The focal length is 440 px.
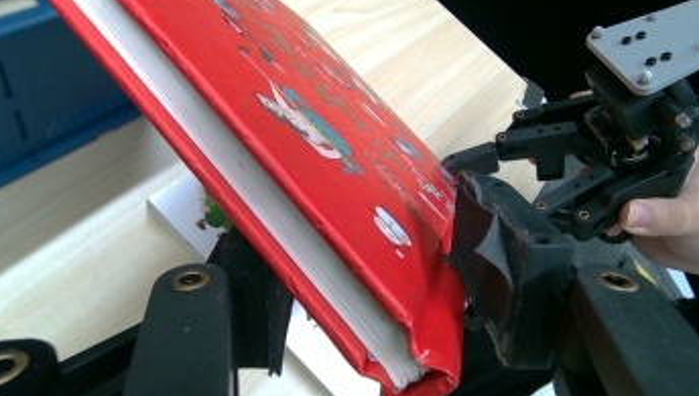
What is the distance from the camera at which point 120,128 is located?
0.280 metres

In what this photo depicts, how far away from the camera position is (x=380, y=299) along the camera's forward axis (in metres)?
0.074

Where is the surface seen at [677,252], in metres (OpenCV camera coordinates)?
(0.214, 0.036, 0.290)

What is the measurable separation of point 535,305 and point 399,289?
2.4 cm

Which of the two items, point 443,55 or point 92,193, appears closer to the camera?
point 92,193

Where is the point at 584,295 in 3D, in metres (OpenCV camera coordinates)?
(0.036, 0.015, 0.069)

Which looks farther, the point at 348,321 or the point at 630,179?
the point at 630,179

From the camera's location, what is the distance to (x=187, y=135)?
0.256ft

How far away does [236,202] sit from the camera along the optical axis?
76 millimetres

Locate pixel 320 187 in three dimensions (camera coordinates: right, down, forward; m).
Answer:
(-0.006, -0.002, 0.085)

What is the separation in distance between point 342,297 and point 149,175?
23.5cm

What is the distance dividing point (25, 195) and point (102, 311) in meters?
0.080

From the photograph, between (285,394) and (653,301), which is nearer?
(653,301)

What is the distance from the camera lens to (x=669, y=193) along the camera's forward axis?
0.825ft

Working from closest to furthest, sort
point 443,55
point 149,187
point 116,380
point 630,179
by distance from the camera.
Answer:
1. point 116,380
2. point 630,179
3. point 149,187
4. point 443,55

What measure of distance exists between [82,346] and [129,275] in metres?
0.041

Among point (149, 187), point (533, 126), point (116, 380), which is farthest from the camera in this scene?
point (533, 126)

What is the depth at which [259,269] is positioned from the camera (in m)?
0.079

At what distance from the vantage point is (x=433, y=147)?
38.5 centimetres

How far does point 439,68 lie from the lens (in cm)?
44.0

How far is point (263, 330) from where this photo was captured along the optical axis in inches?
3.18

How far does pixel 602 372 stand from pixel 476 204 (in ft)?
0.146
